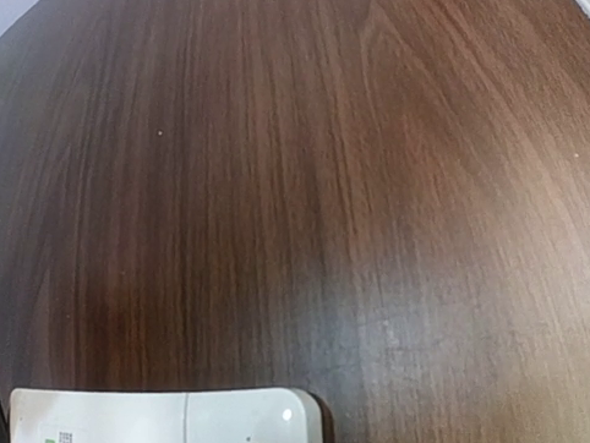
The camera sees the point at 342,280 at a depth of 0.121 m.
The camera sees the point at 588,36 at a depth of 0.118 m.
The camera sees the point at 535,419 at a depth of 0.084 m.
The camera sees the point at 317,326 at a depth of 0.118 m.
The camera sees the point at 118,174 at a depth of 0.187 m.
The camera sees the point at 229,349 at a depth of 0.126 m.
